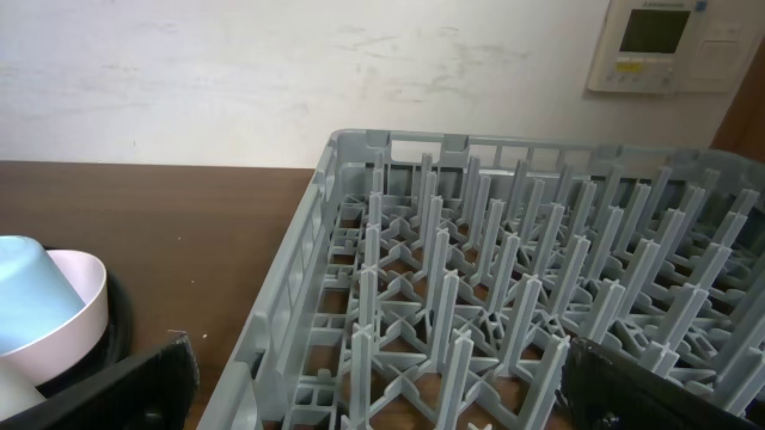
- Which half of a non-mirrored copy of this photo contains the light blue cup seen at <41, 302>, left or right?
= left
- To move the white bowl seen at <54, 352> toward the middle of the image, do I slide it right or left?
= right
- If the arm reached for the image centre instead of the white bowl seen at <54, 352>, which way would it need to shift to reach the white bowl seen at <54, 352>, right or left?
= left
